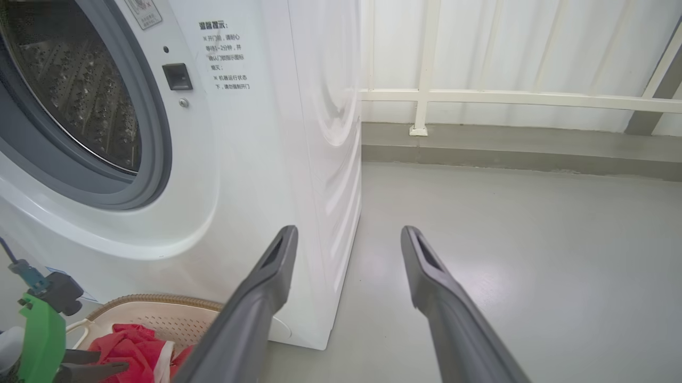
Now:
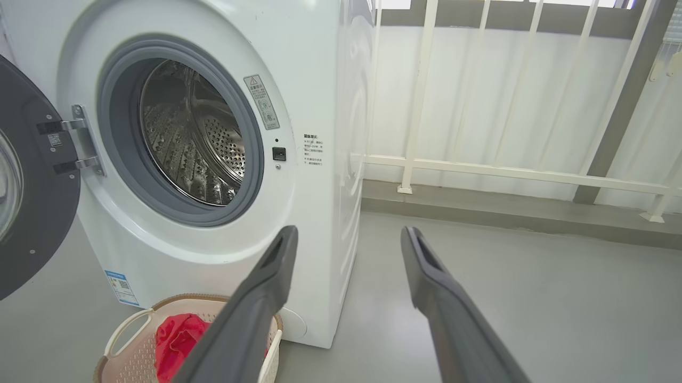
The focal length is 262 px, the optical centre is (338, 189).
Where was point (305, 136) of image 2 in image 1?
[201, 27]
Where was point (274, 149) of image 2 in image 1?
[166, 68]
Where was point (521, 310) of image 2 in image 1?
[574, 279]
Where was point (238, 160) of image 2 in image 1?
hidden
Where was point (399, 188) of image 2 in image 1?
[412, 130]
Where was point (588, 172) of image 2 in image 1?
[655, 94]
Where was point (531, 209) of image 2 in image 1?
[577, 145]
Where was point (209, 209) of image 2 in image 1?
[129, 182]
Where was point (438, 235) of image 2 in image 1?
[461, 187]
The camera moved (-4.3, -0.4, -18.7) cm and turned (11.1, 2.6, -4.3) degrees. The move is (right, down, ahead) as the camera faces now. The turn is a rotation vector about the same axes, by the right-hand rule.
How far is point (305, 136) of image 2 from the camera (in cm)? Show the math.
In image 1: (201, 27)
Lens distortion: small
Corrected for the turn = (201, 27) rotated by (-11.1, -2.6, 4.3) degrees = (210, 79)
Parallax in x = 210 - 305 = -95 px
Pixels from centre = 210 - 338 = -128 px
Depth = (focal length * move right - pixels from centre * move ahead) / parallax = (262 * (-4.3) - (-128) * (-18.7)) / (-95) = (-1126.6 - 2393.6) / (-95) = -3520.2 / (-95) = 37.1 cm
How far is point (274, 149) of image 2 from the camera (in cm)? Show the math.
In image 1: (166, 68)
Lens distortion: small
Corrected for the turn = (166, 68) rotated by (-11.1, -2.6, 4.3) degrees = (169, 111)
Parallax in x = 169 - 274 = -105 px
Pixels from centre = 169 - 338 = -169 px
Depth = (focal length * move right - pixels from centre * move ahead) / parallax = (262 * (-4.3) - (-169) * (-18.7)) / (-105) = (-1126.6 - 3160.3) / (-105) = -4286.9 / (-105) = 40.8 cm
